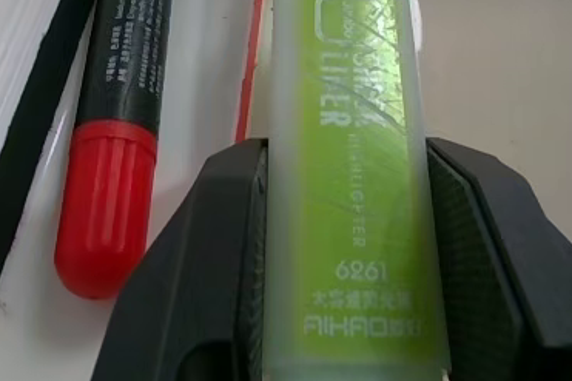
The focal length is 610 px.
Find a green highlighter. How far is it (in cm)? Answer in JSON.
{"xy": [355, 133], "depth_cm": 9.1}
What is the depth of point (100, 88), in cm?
12.9
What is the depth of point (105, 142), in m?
0.123
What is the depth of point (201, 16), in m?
0.160
